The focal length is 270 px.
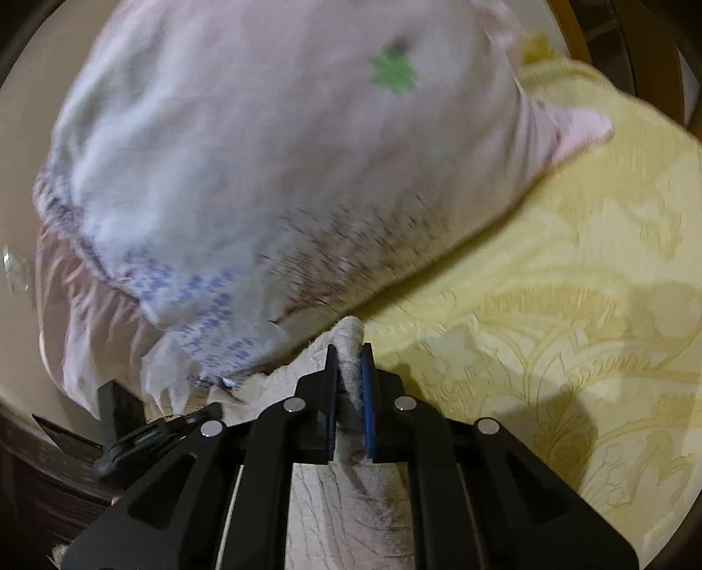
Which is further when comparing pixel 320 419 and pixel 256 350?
pixel 256 350

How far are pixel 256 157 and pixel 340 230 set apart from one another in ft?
0.212

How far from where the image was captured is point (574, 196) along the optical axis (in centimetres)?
14.0

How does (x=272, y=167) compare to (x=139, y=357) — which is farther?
(x=139, y=357)

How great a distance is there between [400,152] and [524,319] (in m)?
0.121

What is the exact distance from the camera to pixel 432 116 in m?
0.126

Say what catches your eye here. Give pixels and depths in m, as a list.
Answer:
- bedspread (549, 307): 0.129 m

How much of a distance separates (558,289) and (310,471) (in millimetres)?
187

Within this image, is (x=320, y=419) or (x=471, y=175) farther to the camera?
(x=471, y=175)

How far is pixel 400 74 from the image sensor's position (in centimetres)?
11.0

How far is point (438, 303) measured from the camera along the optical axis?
18.6 centimetres

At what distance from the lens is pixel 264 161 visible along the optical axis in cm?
12.7

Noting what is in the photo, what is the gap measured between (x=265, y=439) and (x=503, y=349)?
13.8cm

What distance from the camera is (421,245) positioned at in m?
0.173

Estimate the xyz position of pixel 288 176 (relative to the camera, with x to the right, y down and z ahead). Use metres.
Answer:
(-0.032, -0.056, 0.133)

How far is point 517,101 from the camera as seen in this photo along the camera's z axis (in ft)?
0.448

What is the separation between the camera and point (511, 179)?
0.500ft

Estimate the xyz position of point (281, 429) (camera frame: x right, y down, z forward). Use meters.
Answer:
(-0.019, 0.040, 0.065)
